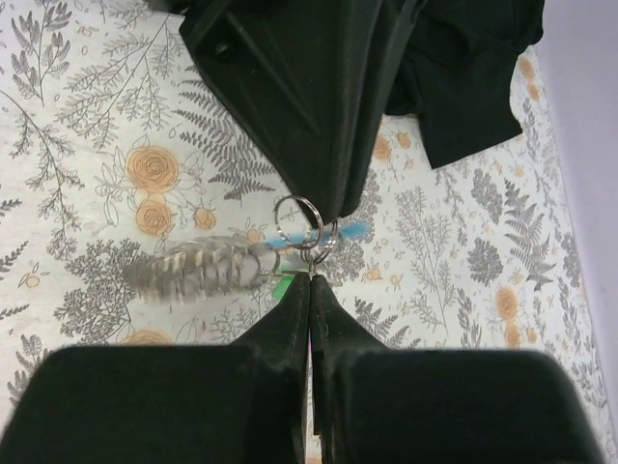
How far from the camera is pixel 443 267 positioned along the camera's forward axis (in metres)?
0.42

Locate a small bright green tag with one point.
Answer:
(282, 283)

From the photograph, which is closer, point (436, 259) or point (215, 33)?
point (215, 33)

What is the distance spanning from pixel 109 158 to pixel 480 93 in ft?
1.44

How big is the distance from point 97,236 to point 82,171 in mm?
50

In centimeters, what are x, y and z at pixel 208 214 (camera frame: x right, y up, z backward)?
(-8.7, 1.8, -31.4)

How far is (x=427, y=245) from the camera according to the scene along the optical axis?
420mm

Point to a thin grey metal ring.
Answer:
(297, 213)

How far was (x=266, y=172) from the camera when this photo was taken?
1.135ft

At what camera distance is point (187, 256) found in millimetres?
300

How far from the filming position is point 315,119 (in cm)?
12.8

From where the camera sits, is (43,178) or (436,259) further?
(436,259)

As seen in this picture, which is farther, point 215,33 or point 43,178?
point 43,178

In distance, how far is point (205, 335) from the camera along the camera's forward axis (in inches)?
11.59

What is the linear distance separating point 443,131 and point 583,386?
1.279 feet

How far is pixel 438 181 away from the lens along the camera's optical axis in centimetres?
44.8

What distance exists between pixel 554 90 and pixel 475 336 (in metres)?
0.45

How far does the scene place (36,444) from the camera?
2.9 centimetres

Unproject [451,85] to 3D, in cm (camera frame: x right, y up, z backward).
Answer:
(16.9, 18.4, -45.8)
